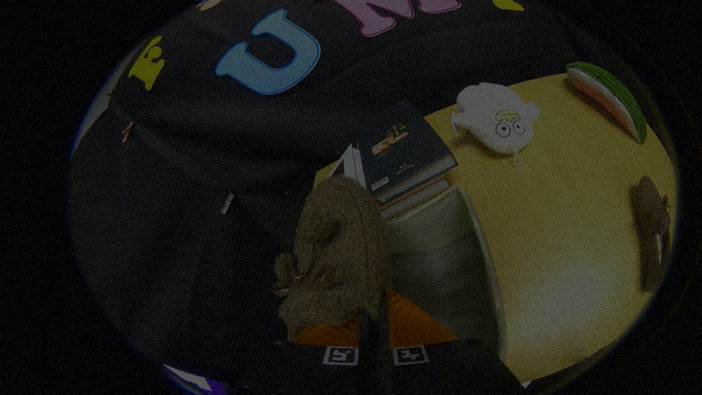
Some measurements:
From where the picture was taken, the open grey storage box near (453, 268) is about 30.5 cm away.
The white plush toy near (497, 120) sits 29.7 cm from the camera.
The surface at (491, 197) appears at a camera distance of 33.5 cm.
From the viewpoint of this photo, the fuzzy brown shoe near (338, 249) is 14.3 cm away.
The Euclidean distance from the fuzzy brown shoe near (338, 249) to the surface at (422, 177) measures 26.0 cm.
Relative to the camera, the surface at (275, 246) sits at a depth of 103.9 cm.
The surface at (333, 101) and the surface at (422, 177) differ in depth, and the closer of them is the surface at (422, 177).
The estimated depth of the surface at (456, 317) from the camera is 25.5 cm.
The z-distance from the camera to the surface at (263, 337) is 71.5 cm.
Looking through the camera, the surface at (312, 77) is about 57.6 cm away.
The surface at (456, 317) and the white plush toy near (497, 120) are 41.0 cm apart.
